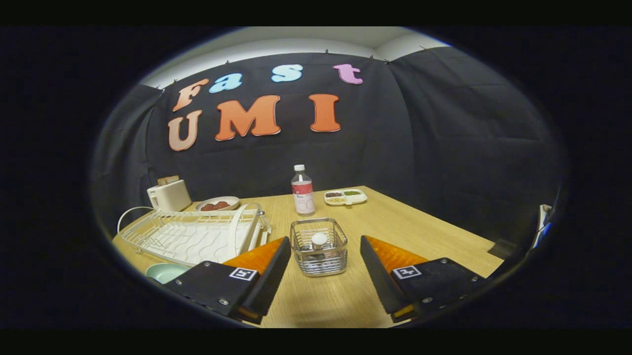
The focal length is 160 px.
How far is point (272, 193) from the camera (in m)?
0.768
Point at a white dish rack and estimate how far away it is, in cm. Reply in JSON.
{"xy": [189, 238], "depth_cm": 31.9}
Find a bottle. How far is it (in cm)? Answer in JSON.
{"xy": [301, 181], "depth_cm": 46.5}
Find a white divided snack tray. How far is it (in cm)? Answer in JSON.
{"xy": [354, 198], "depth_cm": 57.4}
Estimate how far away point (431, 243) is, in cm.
26.3
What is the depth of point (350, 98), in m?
0.730
